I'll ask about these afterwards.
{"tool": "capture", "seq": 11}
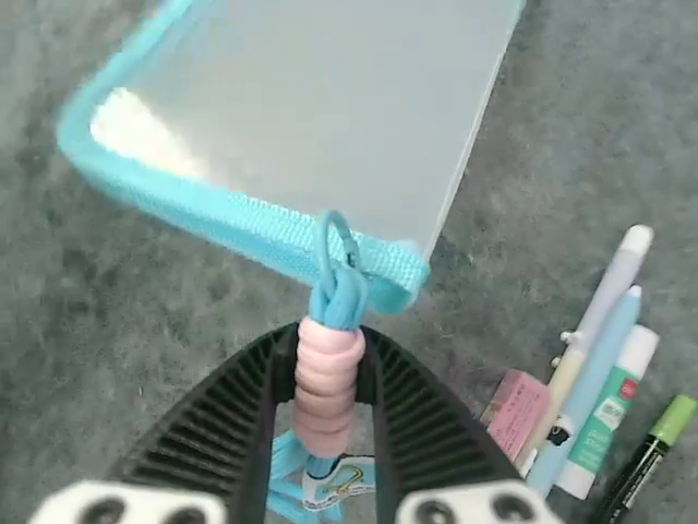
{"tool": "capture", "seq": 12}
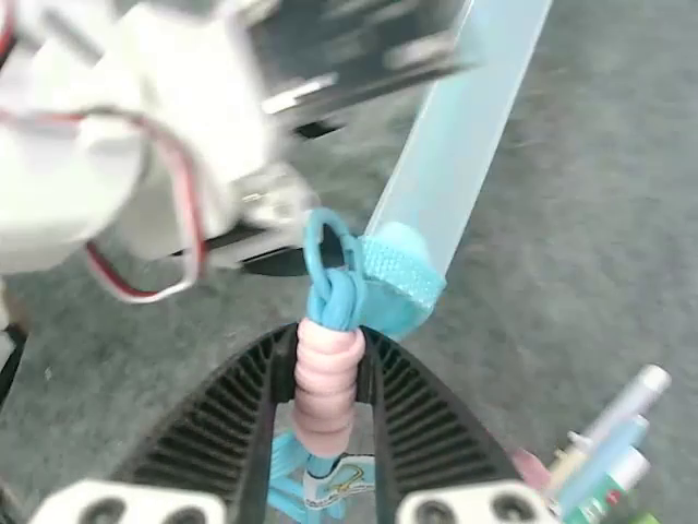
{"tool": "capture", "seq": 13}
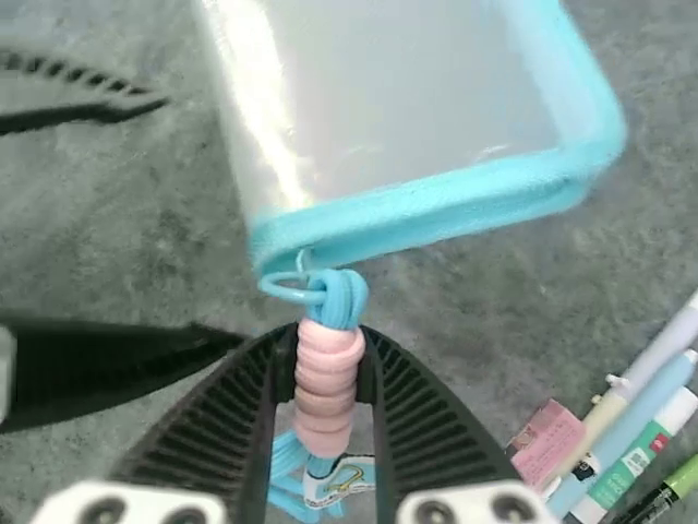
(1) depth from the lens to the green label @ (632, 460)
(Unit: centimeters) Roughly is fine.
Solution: 23
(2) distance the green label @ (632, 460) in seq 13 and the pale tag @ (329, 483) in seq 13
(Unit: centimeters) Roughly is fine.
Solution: 16
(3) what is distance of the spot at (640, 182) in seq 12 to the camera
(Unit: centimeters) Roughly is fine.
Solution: 31
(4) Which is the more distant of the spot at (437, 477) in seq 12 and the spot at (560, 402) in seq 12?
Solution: spot at (560, 402) in seq 12
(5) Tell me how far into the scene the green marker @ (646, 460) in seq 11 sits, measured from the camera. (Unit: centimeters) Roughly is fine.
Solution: 23
